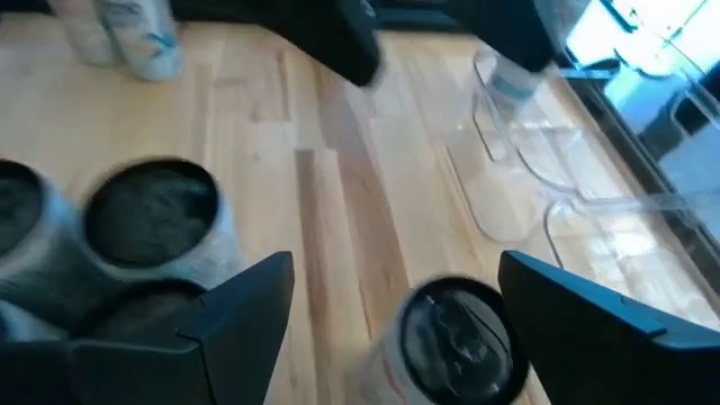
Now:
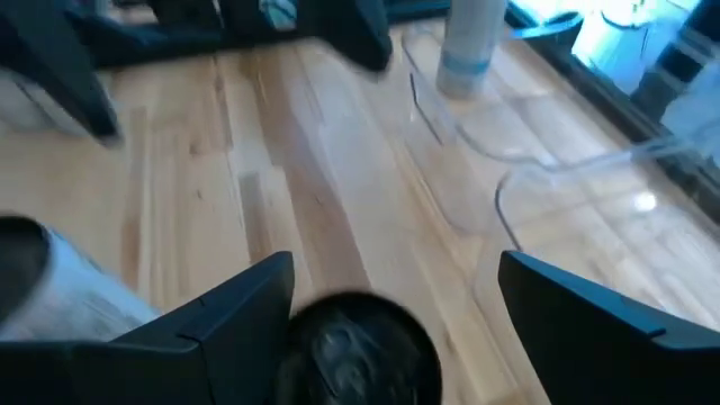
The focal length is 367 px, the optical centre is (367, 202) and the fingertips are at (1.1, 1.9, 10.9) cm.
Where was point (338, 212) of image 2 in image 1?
[382, 199]
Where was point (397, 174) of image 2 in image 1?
[437, 176]
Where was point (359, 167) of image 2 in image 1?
[404, 162]
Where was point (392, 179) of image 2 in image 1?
[432, 179]
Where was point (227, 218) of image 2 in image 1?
[283, 186]
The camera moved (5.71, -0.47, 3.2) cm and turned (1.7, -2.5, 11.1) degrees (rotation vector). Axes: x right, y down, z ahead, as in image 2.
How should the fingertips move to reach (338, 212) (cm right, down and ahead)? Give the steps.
Same point in image 1: (382, 199)
Lens distortion: small
With the camera's turn undone = (382, 199) rotated by (-1.7, 2.5, -11.1) degrees = (398, 205)
Disparity in x = 398 − 338 = 60 px
Pixels from centre = 398 − 367 = 31 px
Depth = (focal length × move right − pixels from centre × move ahead) / disparity = (367 × 5.71 − 31 × 3.2) / 60 = (2095.57 − 99.2) / 60 = 1996.37 / 60 = 33.3 cm
Right of the camera = (x − centre x) × depth / focal length = (338 − 367) × 33.3 / 367 = -2.6 cm
Down from the camera = (y − centre y) × depth / focal length = (212 − 202) × 33.3 / 367 = 0.9 cm
Offset = (right, down, depth) − fingertips = (-2.6, 0.9, 33.3) − (1.1, 1.9, 10.9) = (-3.7, -1.0, 22.4) cm
If I closed now, would that point be between the fingertips? no
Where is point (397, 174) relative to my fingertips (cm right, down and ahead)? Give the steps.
Same point in image 1: (437, 176)
Lens distortion: small
With the camera's turn undone = (437, 176) rotated by (-1.7, 2.5, -11.1) degrees = (448, 172)
Disparity in x = 448 − 397 = 51 px
Pixels from centre = 448 − 367 = 81 px
Depth = (focal length × move right − pixels from centre × move ahead) / disparity = (367 × 5.71 − 81 × 3.2) / 51 = (2095.57 − 259.2) / 51 = 1836.37 / 51 = 36.0 cm
Right of the camera = (x − centre x) × depth / focal length = (397 − 367) × 36.0 / 367 = 2.9 cm
Down from the camera = (y − centre y) × depth / focal length = (174 − 202) × 36.0 / 367 = -2.7 cm
Offset = (right, down, depth) − fingertips = (2.9, -2.7, 36.0) − (1.1, 1.9, 10.9) = (1.8, -4.6, 25.1) cm
If I closed now, would that point be between the fingertips? no
